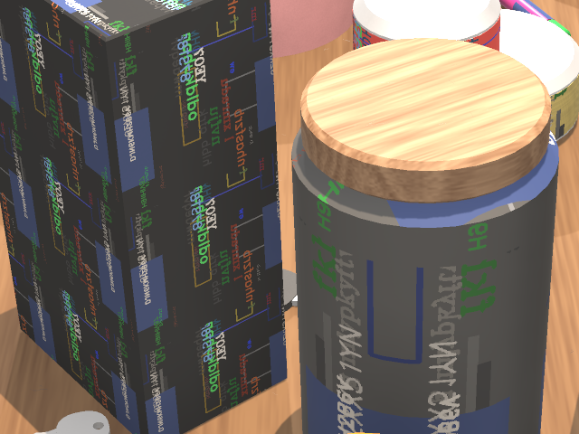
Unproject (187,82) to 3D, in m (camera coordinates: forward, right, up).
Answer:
(0.546, -0.033, 0.043)

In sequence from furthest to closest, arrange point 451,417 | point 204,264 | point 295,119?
point 295,119 → point 204,264 → point 451,417

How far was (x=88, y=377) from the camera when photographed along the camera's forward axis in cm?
63.6

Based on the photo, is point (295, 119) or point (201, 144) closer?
point (201, 144)

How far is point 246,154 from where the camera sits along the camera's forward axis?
1.894 ft

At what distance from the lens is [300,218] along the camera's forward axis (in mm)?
536

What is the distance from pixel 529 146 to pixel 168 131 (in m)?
0.119

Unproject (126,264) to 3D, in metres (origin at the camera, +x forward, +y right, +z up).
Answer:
(0.569, -0.054, -0.016)

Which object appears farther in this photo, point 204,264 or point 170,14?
point 204,264

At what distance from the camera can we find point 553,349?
655 mm

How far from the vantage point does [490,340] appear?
0.535 metres

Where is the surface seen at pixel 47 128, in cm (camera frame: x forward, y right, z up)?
(57.8, -8.2, 3.0)

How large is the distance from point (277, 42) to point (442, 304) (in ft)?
1.125

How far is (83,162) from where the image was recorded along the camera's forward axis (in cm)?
56.4

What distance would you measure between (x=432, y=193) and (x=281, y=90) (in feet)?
1.068

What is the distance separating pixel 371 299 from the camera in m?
0.525

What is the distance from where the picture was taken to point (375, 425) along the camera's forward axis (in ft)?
1.819

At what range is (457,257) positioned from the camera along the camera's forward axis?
20.13 inches

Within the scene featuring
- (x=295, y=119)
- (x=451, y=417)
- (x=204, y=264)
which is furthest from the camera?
(x=295, y=119)

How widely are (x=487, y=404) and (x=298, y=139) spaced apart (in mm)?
105

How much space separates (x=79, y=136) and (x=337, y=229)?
98 millimetres

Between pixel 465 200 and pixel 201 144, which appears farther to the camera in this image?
pixel 201 144

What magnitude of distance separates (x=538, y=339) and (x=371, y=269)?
0.236 ft
